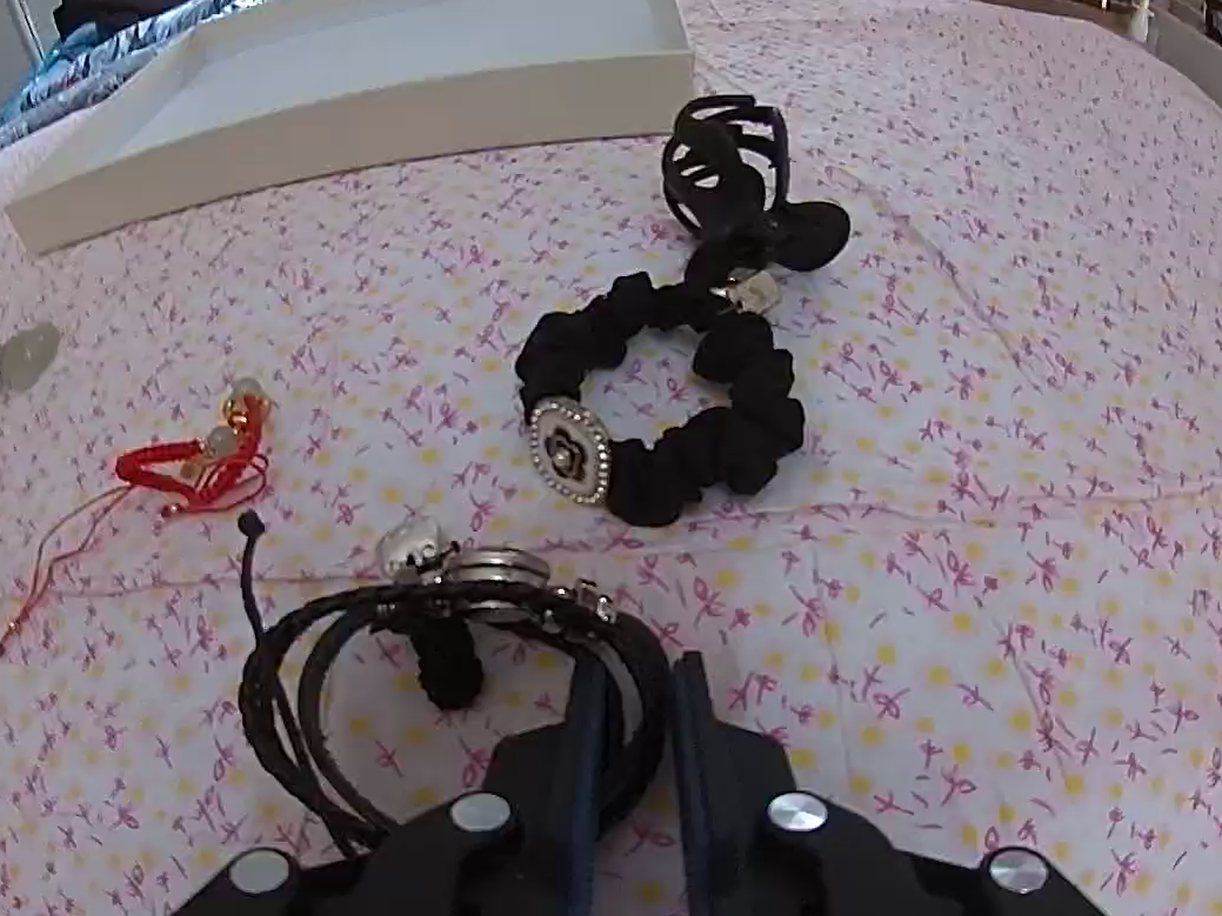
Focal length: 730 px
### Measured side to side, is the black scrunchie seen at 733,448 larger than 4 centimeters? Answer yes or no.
Yes.

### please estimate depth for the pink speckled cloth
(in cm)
13.5

